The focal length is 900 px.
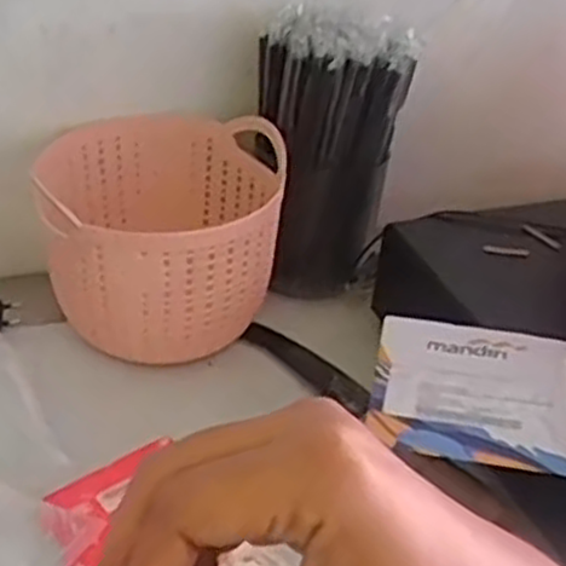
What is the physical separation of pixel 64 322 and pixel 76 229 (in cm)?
11.7

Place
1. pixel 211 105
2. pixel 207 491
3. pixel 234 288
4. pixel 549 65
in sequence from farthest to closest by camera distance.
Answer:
pixel 549 65, pixel 211 105, pixel 234 288, pixel 207 491

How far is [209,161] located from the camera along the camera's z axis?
726mm

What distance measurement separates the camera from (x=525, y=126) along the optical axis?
892 mm

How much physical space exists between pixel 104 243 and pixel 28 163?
6.06 inches

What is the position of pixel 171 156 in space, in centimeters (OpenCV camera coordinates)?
(-9.1, -10.3, 72.3)

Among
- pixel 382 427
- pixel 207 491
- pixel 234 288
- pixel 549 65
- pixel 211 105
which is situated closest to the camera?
pixel 207 491

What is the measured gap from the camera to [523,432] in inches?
19.89

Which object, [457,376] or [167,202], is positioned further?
[167,202]

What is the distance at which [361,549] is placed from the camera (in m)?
0.230

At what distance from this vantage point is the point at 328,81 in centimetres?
63.2

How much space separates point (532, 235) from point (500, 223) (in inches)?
1.01

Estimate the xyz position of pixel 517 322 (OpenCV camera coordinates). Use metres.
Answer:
(0.158, 0.026, 0.624)

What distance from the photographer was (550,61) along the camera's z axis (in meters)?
0.780

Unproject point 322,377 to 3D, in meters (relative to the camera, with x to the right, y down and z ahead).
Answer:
(0.028, 0.069, 0.660)

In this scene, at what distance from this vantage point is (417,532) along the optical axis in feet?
0.790

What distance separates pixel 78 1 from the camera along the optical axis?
2.103 ft

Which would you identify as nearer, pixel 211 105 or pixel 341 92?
pixel 341 92

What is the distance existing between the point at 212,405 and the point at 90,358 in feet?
0.326

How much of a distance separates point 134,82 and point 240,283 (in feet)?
0.626

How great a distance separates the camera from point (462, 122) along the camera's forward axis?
93.3 cm

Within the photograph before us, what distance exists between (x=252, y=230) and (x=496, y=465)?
0.726 feet
